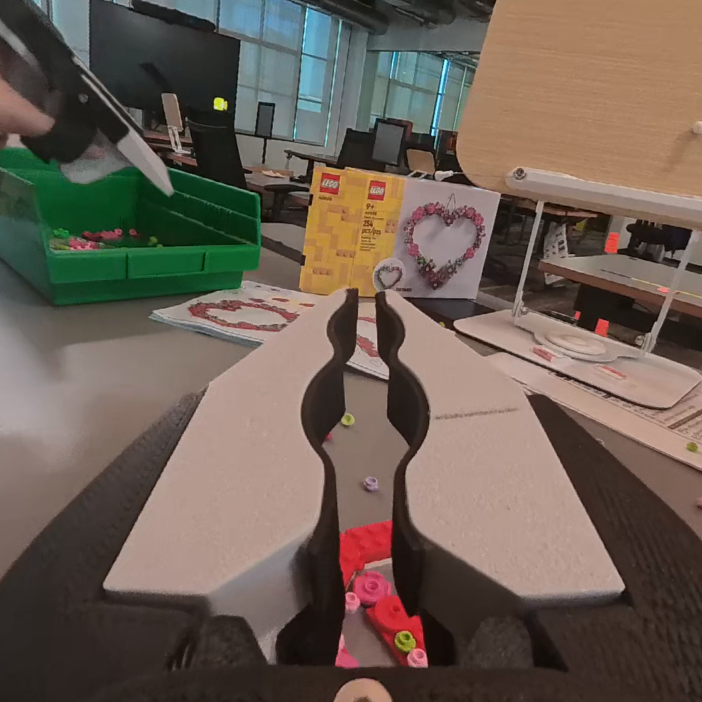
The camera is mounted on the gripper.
Q1. Distance from camera to pixel (358, 464): does it exceed 0.2 m? Return a boolean.
A1. true

Q2. Distance of pixel (643, 597) from the lens?
A2. about 0.063 m

Q3. Would you say pixel (499, 394) is behind pixel (605, 517), depth-wise, from the camera's view? Return a boolean.
A3. true

Q4. Say which is nearer to the lens: pixel (126, 373) or pixel (410, 190).
A4. pixel (126, 373)

Q5. camera to pixel (478, 260) distance pls
A5. about 0.685 m

Q6. What's the spatial distance between pixel (410, 190) and pixel (478, 260)?
A6. about 0.142 m

